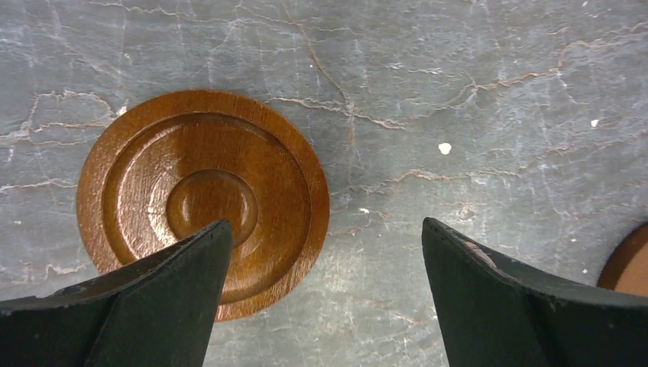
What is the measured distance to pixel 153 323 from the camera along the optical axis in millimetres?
83

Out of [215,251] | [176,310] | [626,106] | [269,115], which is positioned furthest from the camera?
[626,106]

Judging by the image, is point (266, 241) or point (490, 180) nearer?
point (266, 241)

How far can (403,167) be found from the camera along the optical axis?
176 mm

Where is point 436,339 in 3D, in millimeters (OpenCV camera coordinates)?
(66, 95, 203)

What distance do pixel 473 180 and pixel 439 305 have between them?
8.6 centimetres

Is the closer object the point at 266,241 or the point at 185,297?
the point at 185,297

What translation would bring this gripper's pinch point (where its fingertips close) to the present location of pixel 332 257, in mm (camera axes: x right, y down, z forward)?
(4, 20, 29)

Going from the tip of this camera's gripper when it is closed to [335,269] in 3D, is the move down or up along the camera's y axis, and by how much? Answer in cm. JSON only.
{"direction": "down", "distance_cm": 2.8}

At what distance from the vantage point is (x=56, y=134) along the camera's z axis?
14.1cm

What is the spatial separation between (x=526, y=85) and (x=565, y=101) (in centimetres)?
2.8

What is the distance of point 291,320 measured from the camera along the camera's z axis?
181 mm

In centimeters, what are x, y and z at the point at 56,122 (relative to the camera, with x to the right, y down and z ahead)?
(-11.7, -2.7, 14.0)

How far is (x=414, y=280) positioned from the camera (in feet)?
0.628

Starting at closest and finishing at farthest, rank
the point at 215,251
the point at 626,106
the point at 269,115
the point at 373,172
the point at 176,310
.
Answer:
1. the point at 176,310
2. the point at 215,251
3. the point at 269,115
4. the point at 373,172
5. the point at 626,106

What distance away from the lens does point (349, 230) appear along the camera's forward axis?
17.7 cm

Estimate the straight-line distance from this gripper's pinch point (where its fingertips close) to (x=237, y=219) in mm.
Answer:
43

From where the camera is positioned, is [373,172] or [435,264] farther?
[373,172]

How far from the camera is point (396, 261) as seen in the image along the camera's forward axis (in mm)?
186

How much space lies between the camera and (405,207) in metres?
0.181

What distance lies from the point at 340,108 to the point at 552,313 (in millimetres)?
124

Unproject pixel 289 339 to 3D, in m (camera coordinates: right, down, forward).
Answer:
(-0.022, 0.086, 0.183)

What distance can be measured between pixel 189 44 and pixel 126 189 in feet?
0.228

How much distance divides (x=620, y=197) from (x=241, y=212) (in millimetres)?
235

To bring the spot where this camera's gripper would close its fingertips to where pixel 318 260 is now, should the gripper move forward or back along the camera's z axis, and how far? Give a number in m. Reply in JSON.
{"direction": "forward", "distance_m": 0.027}

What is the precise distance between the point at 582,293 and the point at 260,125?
125 millimetres

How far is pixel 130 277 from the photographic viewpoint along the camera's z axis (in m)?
0.082
